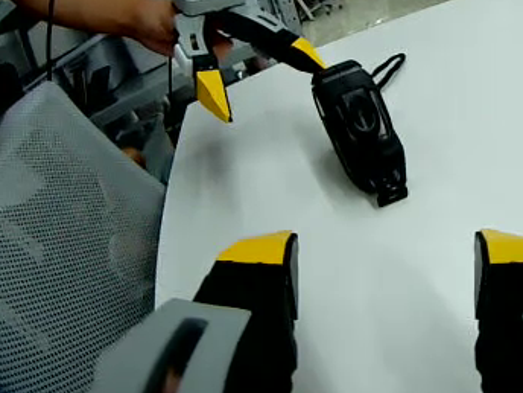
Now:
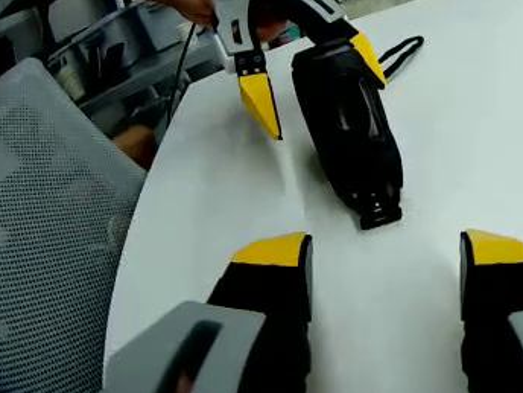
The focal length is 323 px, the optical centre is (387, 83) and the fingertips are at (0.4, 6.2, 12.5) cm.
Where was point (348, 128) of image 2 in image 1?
[367, 129]
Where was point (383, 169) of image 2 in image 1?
[393, 163]
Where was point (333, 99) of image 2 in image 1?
[352, 107]
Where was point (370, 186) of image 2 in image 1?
[384, 177]
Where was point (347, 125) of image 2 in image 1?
[366, 126]
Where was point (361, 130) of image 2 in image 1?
[374, 130]
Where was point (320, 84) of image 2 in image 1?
[339, 97]
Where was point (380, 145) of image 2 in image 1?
[385, 142]
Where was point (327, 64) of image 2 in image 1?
[342, 82]
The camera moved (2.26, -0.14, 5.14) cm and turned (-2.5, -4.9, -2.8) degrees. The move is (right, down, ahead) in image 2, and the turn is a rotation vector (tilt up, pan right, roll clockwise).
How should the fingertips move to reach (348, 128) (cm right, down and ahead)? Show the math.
Match in image 1: (367, 129)
Lens distortion: small
Without the rotation = (367, 129) rotated by (2.5, 4.9, 2.8) degrees = (393, 114)
Parallax in x = 393 - 348 = 45 px
Pixels from centre = 393 - 387 = 6 px
Depth = (focal length * move right - pixels from centre * move ahead) / parallax = (323 * 2.26 - 6 * 5.14) / 45 = (729.98 - 30.84) / 45 = 699.14 / 45 = 15.5 cm
Right of the camera = (x - centre x) * depth / focal length = (348 - 387) * 15.5 / 323 = -1.9 cm
Down from the camera = (y - centre y) * depth / focal length = (128 - 83) * 15.5 / 323 = 2.2 cm
Offset = (right, down, depth) - fingertips = (-1.9, 2.2, 15.5) - (0.4, 6.2, 12.5) = (-2.3, -4.0, 3.0) cm
Would closing now pinch that exact spot? no
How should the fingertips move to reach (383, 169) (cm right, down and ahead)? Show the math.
Match in image 1: (393, 163)
Lens distortion: small
Without the rotation = (393, 163) rotated by (2.5, 4.9, 2.8) degrees = (417, 149)
Parallax in x = 417 - 383 = 34 px
Pixels from centre = 417 - 387 = 30 px
Depth = (focal length * move right - pixels from centre * move ahead) / parallax = (323 * 2.26 - 30 * 5.14) / 34 = (729.98 - 154.2) / 34 = 575.78 / 34 = 16.9 cm
Right of the camera = (x - centre x) * depth / focal length = (383 - 387) * 16.9 / 323 = -0.2 cm
Down from the camera = (y - centre y) * depth / focal length = (169 - 83) * 16.9 / 323 = 4.5 cm
Offset = (right, down, depth) - fingertips = (-0.2, 4.5, 16.9) - (0.4, 6.2, 12.5) = (-0.6, -1.7, 4.4) cm
Would closing now pinch that exact spot? no
